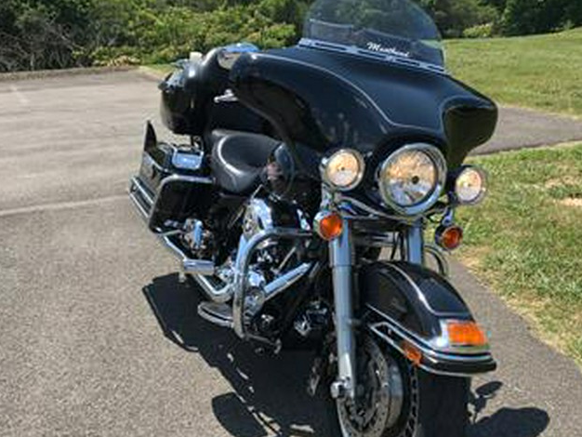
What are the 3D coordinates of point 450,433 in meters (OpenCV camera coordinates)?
(0.53, 0.71, 2.51)

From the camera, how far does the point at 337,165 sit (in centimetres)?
268

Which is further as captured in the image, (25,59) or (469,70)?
(25,59)

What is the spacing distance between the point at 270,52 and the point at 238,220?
102cm

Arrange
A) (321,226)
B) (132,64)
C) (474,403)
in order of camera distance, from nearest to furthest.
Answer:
(321,226) → (474,403) → (132,64)

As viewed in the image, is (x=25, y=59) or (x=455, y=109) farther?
(x=25, y=59)

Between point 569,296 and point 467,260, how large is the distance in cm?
82

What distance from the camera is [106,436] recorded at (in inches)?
127

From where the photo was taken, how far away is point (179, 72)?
15.1ft

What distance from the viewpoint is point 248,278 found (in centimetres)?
329

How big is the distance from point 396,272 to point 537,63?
1417 cm

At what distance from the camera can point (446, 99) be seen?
298cm

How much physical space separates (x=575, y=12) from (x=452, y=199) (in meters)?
47.6

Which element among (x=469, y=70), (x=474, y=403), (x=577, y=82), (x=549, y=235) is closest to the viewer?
(x=474, y=403)

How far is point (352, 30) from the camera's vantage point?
3.22 metres

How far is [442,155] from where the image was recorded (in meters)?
2.75

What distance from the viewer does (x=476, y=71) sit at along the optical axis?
1515 centimetres

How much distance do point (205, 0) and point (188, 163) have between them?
47.8 meters

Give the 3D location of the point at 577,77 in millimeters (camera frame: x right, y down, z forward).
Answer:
(5126, -2517, 13324)

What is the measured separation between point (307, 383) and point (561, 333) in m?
1.44

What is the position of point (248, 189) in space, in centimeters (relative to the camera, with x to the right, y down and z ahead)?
(-21, -15, 386)

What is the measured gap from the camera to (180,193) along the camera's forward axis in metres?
4.31

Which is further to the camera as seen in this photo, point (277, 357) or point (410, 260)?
point (277, 357)
